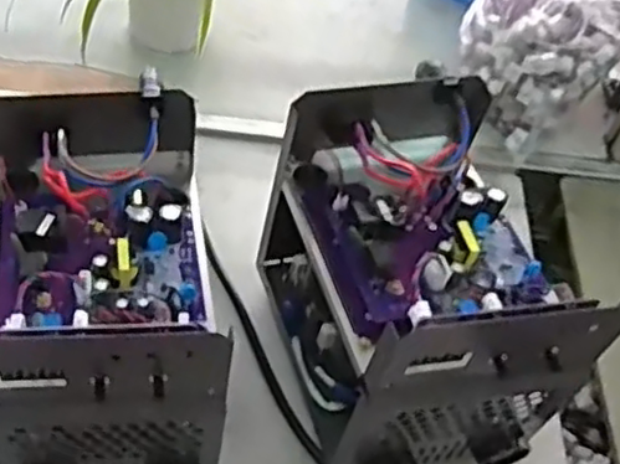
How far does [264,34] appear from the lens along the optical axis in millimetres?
944

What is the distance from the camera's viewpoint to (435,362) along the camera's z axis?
19.70 inches

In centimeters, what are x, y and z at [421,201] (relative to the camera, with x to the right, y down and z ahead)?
(7.4, -2.0, 57.9)

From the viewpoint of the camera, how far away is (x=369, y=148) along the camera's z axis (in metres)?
0.578

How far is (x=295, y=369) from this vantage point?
638mm

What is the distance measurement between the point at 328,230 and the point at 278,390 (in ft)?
0.473

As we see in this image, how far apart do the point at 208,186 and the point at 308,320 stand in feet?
0.775

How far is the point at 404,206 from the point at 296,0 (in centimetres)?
48.7

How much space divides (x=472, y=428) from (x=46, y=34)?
0.592 m

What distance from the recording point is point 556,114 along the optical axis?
0.868 metres

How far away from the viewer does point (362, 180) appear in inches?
23.60

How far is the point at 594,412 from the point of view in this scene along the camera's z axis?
0.714 metres

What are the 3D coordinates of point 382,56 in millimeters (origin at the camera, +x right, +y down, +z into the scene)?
(77, -201, 963)

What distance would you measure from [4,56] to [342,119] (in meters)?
0.460

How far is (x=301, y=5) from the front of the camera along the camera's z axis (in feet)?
3.228

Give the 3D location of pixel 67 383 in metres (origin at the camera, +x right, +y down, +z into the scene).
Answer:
(-0.142, 0.089, 0.449)

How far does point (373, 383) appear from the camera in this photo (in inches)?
19.94

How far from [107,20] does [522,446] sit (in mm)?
606
